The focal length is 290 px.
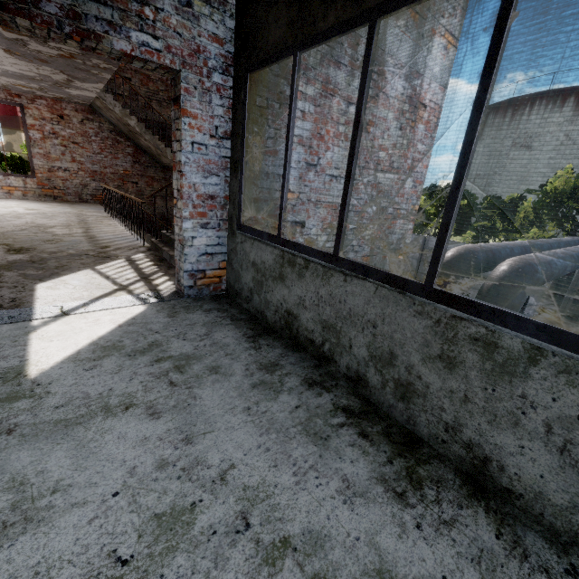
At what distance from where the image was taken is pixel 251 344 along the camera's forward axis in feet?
8.36

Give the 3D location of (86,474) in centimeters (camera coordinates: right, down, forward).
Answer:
(-93, 85, 132)

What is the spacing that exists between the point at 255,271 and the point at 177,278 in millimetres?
1059

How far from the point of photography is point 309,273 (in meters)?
2.35

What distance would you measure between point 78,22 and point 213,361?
2.70 meters

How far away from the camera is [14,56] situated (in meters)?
5.80

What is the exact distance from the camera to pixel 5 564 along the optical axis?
3.29ft

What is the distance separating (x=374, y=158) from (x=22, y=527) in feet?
16.6

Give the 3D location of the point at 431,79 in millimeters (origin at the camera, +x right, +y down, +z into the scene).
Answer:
(2321, -3426, 4715)

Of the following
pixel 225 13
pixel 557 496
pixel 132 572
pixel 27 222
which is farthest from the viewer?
pixel 27 222

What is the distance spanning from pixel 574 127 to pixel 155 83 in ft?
269

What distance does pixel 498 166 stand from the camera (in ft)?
228

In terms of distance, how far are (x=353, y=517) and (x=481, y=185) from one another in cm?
9151

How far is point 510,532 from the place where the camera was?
1.28m

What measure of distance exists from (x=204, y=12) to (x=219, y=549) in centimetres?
379

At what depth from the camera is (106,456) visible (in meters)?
1.42

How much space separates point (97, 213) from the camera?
850 centimetres

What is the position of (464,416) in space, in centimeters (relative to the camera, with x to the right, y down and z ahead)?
(92, 67, 152)

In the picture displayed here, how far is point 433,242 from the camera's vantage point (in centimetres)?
2125

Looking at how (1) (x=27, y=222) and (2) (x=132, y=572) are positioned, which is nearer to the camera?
(2) (x=132, y=572)

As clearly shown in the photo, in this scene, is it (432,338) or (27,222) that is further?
(27,222)

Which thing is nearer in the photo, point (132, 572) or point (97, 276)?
point (132, 572)

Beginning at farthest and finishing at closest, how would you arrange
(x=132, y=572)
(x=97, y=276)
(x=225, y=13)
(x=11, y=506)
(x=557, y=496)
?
(x=97, y=276) → (x=225, y=13) → (x=557, y=496) → (x=11, y=506) → (x=132, y=572)
